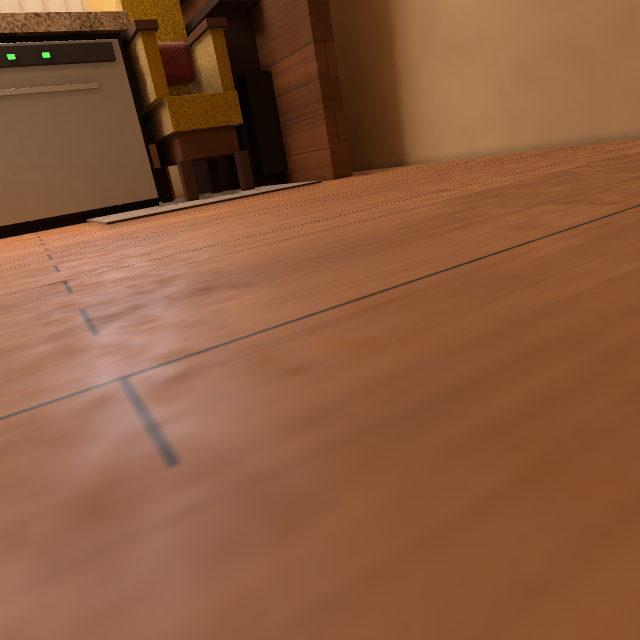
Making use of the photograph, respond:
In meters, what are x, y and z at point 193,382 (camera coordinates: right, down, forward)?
(-0.074, 0.036, 0.290)

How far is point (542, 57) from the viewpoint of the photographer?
6.257ft

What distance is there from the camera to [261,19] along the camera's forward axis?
2681mm

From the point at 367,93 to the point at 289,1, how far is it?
0.648 metres

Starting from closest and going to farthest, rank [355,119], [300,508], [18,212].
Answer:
[300,508] < [18,212] < [355,119]

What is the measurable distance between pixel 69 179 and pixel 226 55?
101.4cm

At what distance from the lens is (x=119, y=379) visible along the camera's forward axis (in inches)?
12.37

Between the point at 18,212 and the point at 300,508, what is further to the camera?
the point at 18,212

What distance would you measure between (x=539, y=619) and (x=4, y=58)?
278.7 cm

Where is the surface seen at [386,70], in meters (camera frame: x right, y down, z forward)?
(0.355, -1.333, 2.649)

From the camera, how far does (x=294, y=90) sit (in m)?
2.607

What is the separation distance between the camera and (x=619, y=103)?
1.723 m

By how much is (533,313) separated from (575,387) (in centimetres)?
9.9

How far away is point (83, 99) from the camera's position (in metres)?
2.386

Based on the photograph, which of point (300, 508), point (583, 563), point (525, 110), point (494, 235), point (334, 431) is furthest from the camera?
point (525, 110)

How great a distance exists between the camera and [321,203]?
1316mm

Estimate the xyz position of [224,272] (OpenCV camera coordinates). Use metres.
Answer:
(-0.116, -0.058, 0.604)

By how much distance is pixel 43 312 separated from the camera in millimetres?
554

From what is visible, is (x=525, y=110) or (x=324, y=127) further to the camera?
(x=324, y=127)

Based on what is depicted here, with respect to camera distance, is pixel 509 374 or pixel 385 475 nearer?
pixel 385 475

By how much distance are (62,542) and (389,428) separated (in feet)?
0.418

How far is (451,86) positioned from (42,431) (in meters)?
2.473

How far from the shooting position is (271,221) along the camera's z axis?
1086 mm
